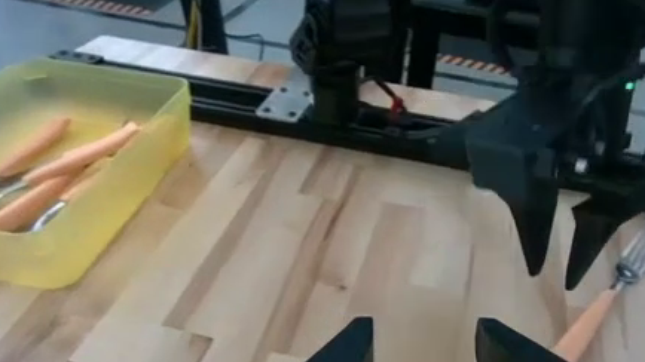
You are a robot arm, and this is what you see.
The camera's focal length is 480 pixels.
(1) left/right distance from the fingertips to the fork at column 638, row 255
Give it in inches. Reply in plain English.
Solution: The left-right offset of the fork at column 638, row 255 with respect to the end effector is 9.2in right.
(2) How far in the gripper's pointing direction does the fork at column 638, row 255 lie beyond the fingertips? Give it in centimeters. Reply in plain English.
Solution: Moving straight along its axis, the tool tip reaches the level of the fork at column 638, row 255 after 33.5cm.
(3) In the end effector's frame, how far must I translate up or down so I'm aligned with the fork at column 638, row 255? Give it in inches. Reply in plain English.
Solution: The up/down move of the end effector in its own frame that lines it up with the fork at column 638, row 255 is 4.1in down.
